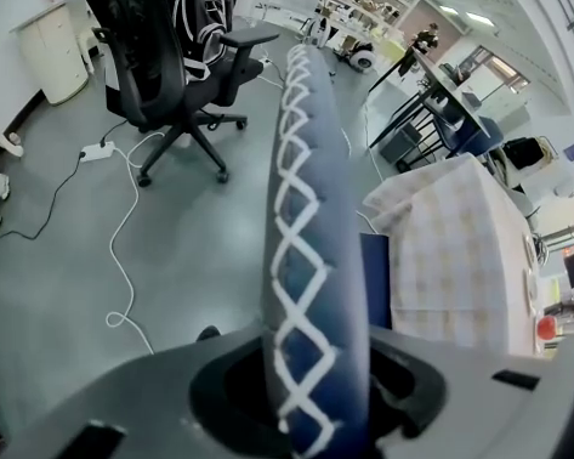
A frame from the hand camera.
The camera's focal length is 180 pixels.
What's the camera's distance to the spot at [236, 107]?
Answer: approx. 1.106 m
Which would the camera see as farther away: the spot at [166, 194] or the spot at [380, 208]?
Answer: the spot at [166, 194]
Compare the spot at [458, 225] with the spot at [202, 115]: which one is closer to the camera?
Answer: the spot at [458, 225]
Next: the spot at [344, 94] or the spot at [227, 103], which is closer to the camera?
Answer: the spot at [227, 103]
